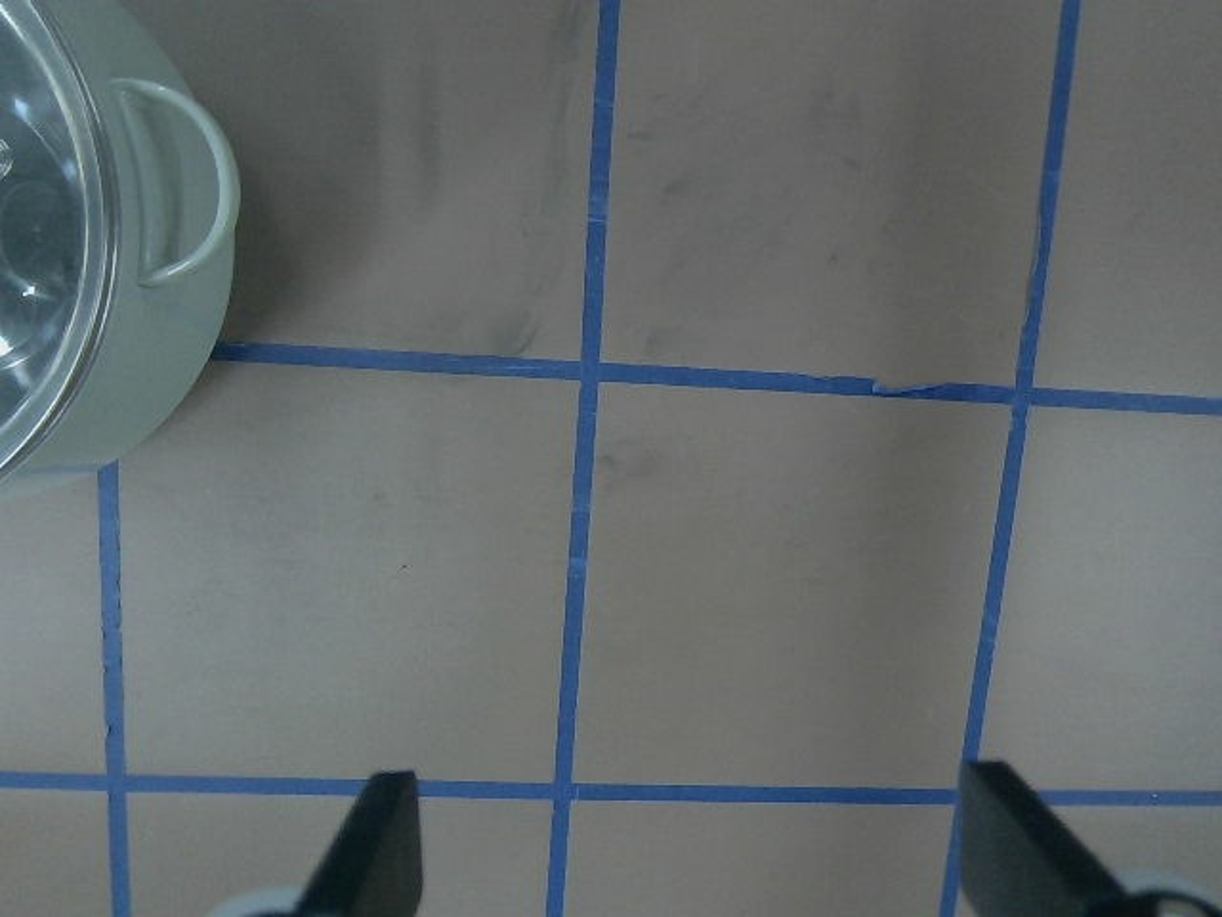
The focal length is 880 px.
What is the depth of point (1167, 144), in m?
0.461
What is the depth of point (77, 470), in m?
0.415
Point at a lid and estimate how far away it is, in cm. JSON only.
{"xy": [58, 237], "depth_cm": 39.1}
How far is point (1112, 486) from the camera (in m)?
0.491
